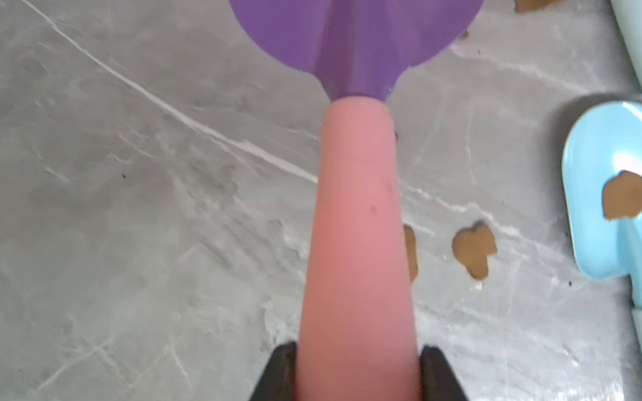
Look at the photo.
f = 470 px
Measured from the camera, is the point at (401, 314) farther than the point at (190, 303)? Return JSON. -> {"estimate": false}
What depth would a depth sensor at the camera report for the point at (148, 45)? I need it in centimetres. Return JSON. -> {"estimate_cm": 29.1}
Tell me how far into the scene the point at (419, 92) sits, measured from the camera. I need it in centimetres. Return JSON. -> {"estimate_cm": 27.0}
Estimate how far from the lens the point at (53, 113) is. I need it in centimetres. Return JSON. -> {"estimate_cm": 29.9}
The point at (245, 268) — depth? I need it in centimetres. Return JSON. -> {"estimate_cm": 28.4}
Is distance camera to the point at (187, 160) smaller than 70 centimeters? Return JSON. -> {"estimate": true}
